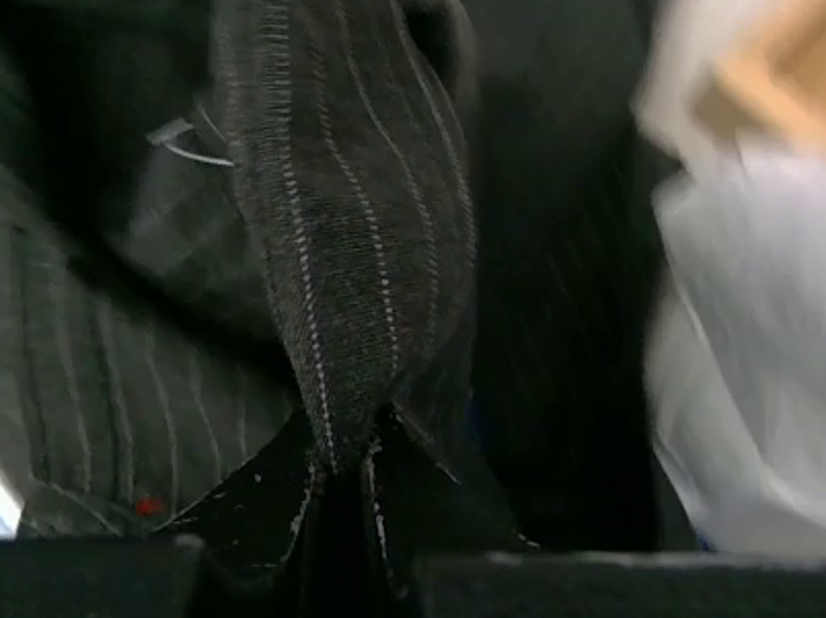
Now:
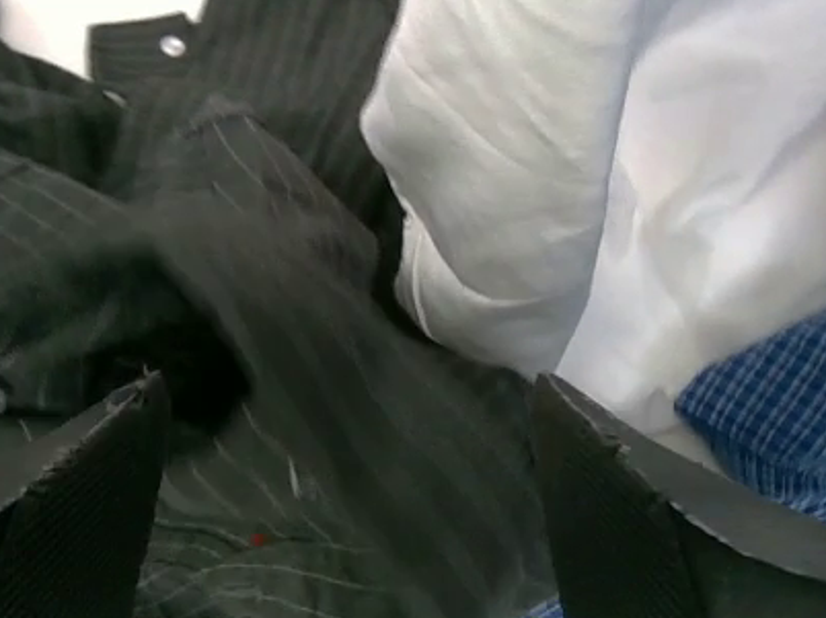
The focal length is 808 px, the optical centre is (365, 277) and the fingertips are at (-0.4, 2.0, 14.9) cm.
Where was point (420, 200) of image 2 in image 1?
[736, 352]
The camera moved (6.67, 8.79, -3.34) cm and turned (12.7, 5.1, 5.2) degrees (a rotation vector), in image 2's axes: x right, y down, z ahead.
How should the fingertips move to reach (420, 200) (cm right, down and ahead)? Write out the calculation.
Same point in image 1: (736, 352)
Lens distortion: small
Corrected for the turn = (736, 352) rotated by (-12.7, -5.1, -5.2) degrees = (678, 501)
Parallax in y = 501 - 200 = 301 px
Pixels from centre = 501 - 277 = 224 px
Depth = (focal length × move down - pixels from centre × move ahead) / parallax = (808 × 8.79 - 224 × (-3.34)) / 301 = (7102.32 - (-748.16)) / 301 = 7850.48 / 301 = 26.1 cm
Right of the camera = (x - centre x) × depth / focal length = (420 - 365) × 26.1 / 808 = 1.8 cm
Down from the camera = (y - centre y) × depth / focal length = (200 - 277) × 26.1 / 808 = -2.5 cm
From the fingertips = (right, down, depth) - fingertips = (1.8, -2.5, 26.1) - (-0.4, 2.0, 14.9) = (2.2, -4.5, 11.2) cm
Between the fingers? no
